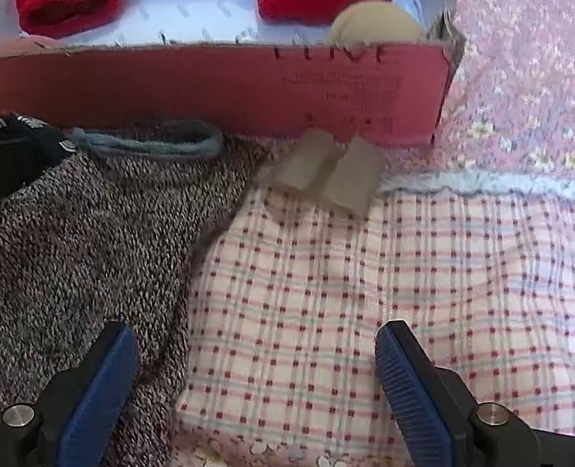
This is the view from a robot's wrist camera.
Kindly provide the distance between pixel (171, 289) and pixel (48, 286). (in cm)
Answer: 3.9
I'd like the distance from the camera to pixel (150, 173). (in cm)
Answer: 14.6
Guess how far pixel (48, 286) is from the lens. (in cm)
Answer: 11.9
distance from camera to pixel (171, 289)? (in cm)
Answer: 13.2
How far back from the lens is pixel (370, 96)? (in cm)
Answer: 15.4
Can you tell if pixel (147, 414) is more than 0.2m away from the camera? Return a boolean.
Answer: false
